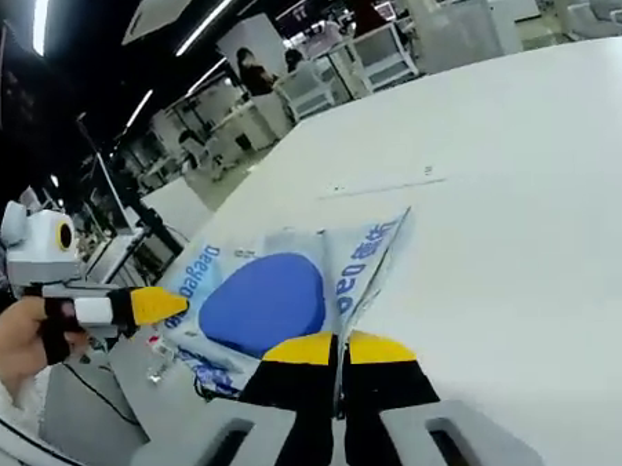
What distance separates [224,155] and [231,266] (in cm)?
508.3

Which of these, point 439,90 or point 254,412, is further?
point 439,90

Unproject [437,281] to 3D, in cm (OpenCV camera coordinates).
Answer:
(14.4, 5.9, 30.8)

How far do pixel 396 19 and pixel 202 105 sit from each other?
379.4cm

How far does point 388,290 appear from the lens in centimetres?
34.3

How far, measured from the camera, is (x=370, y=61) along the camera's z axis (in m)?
2.264

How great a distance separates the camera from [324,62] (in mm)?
3189

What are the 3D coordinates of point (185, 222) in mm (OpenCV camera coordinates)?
(-1020, -64, 2211)

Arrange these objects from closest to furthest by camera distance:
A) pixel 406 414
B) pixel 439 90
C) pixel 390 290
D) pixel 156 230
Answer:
pixel 406 414, pixel 390 290, pixel 439 90, pixel 156 230

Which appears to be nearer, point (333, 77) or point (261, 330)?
point (261, 330)

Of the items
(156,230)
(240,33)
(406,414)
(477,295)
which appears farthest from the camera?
(240,33)

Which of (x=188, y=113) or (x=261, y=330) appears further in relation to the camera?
(x=188, y=113)

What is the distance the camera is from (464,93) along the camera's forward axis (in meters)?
0.605

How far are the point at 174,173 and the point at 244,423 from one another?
5.817 m

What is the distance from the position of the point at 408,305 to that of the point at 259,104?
3.865 metres

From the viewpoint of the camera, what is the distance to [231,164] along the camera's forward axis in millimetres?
4916

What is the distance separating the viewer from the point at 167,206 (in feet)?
7.024

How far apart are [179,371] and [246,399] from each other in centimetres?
47.3

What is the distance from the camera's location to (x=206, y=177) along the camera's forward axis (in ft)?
15.946

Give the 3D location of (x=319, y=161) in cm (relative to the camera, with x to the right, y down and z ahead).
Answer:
(2.2, -19.1, 76.6)

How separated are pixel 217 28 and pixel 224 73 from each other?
964mm

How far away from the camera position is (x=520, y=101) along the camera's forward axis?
17.48 inches

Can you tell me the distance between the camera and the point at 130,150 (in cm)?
488.8
